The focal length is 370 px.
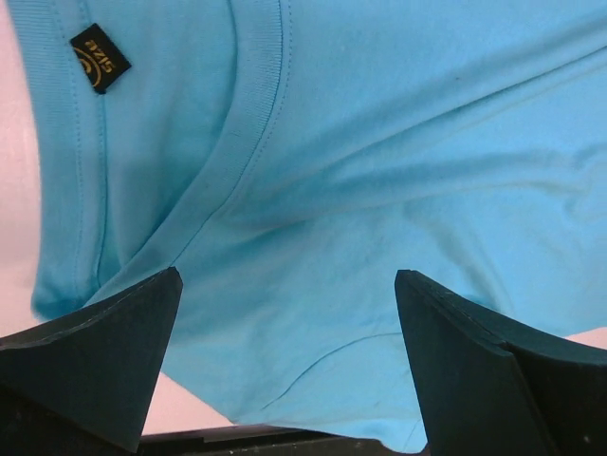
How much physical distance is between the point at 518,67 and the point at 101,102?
0.177 m

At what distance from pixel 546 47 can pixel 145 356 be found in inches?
8.20

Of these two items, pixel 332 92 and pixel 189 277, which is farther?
pixel 189 277

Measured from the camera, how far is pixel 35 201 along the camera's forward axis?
0.472ft

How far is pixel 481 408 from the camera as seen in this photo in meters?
0.080

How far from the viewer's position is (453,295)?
11.1cm

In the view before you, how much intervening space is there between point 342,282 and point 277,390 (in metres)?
0.086

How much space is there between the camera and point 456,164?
18.5 centimetres

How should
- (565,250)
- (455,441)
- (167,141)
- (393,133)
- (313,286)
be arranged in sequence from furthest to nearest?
(565,250) → (313,286) → (393,133) → (167,141) → (455,441)

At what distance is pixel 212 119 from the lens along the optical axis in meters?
0.146

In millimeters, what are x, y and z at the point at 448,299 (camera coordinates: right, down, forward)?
(41, 19, 107)

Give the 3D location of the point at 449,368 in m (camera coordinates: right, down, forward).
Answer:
(0.038, 0.036, 0.097)

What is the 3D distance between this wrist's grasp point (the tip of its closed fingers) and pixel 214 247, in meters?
0.044

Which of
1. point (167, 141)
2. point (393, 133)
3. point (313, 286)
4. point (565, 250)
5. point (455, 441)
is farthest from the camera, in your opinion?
point (565, 250)

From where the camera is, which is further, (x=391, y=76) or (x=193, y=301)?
(x=193, y=301)

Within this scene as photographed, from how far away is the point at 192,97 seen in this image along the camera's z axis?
0.140m

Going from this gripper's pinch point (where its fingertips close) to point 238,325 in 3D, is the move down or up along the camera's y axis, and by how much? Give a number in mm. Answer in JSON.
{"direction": "down", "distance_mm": 31}

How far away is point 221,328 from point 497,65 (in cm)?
18.4

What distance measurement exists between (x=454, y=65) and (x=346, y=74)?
0.165ft

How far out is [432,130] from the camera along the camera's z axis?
17.2 cm

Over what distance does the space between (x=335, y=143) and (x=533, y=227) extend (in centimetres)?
14.0

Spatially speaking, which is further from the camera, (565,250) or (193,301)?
(565,250)

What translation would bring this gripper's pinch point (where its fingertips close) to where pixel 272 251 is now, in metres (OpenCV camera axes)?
(-0.010, -0.010, 0.032)

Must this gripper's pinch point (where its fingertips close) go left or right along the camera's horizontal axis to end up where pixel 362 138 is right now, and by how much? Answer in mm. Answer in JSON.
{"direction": "right", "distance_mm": 32}

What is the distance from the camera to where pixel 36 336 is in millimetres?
81

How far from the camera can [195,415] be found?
0.226m

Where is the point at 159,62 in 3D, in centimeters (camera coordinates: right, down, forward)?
(-5.2, -6.1, 13.1)
